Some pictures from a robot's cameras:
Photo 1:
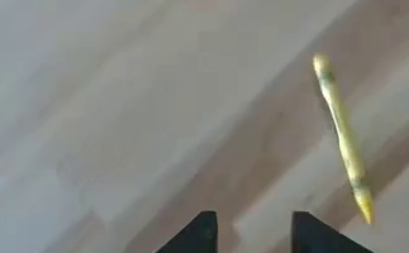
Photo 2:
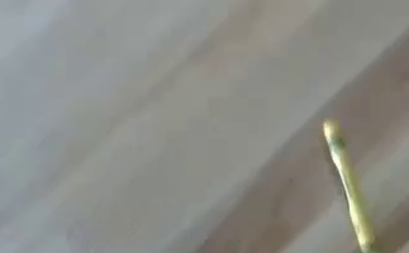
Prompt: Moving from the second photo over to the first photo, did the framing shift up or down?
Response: down

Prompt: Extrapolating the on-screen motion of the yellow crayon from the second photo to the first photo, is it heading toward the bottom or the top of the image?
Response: the top

